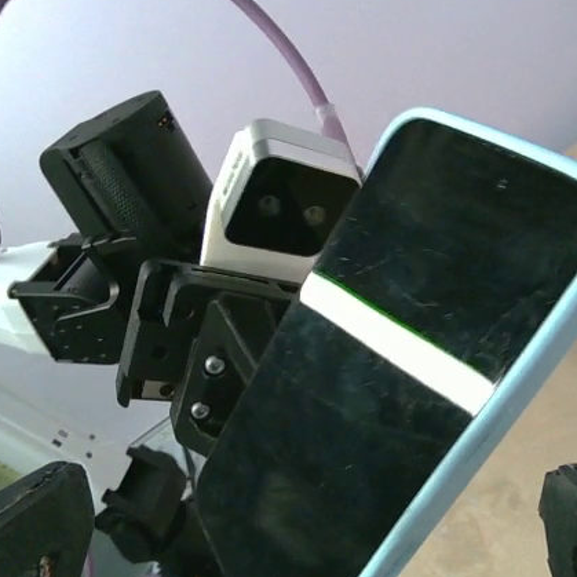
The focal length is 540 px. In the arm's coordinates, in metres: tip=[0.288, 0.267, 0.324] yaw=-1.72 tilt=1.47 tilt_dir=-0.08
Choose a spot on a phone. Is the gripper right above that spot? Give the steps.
Phone: pixel (479, 247)
Going straight down, the gripper lands: below the picture
Gap right in the picture ≈ 0.044 m
Gap up in the picture ≈ 0.045 m
Picture right, in the arm's axes = (cos(yaw), sin(yaw)) = (cos(-1.72), sin(-1.72)) = (-0.149, -0.989)
Picture up, in the arm's axes = (-sin(yaw), cos(yaw)) = (0.989, -0.149)
Move = gap right * picture right + gap up * picture up = 0.044 * (-0.149, -0.989) + 0.045 * (0.989, -0.149) = (0.038, -0.050) m
Goal = tip + move = (0.288, 0.267) + (0.038, -0.050) = (0.326, 0.217) m
Distance to move = sqrt(0.038^2 + (-0.050)^2) = 0.063 m
Lined up (within 0.02 m)? 0.063 >= 0.02, so no
